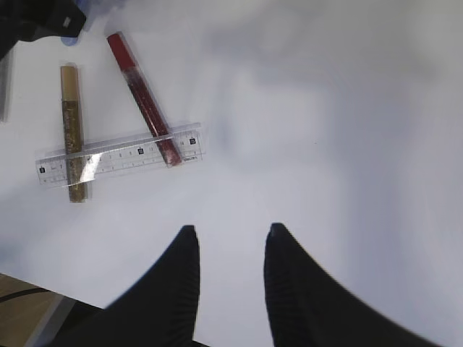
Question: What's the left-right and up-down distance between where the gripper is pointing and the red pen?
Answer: left: 84 millimetres / up: 9 millimetres

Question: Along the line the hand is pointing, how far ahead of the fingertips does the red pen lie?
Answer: 231 millimetres

